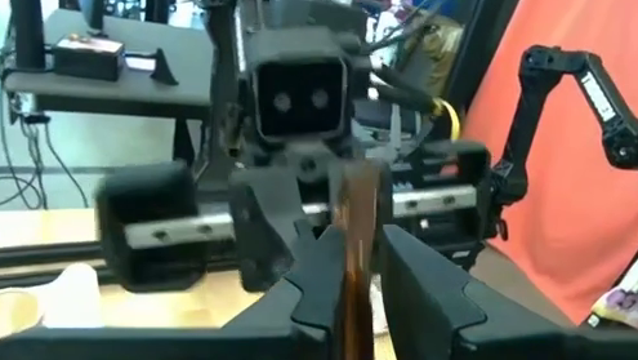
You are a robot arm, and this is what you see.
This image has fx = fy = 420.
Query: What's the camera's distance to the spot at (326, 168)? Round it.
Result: 20 centimeters
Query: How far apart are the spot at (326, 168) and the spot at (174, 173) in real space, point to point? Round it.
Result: 7 centimeters
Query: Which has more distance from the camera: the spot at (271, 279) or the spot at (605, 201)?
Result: The spot at (605, 201)
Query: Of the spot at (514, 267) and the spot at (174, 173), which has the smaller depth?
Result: The spot at (174, 173)
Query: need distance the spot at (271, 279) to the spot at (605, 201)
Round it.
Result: 209 centimeters
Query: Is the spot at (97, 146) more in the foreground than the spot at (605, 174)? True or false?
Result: False
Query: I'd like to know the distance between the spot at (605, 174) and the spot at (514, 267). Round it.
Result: 72 centimeters
